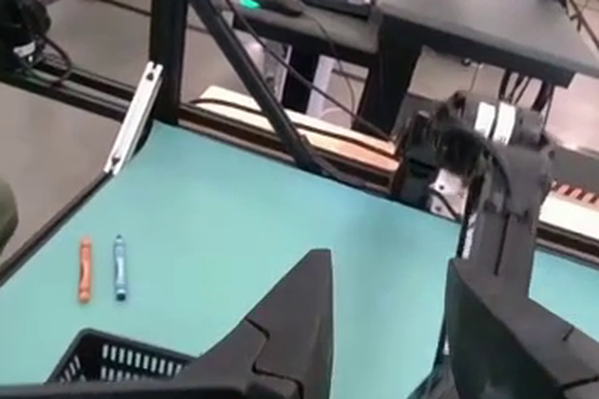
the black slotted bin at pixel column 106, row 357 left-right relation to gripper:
left
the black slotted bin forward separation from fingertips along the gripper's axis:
28.3 cm
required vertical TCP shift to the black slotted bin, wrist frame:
down 23.4 cm
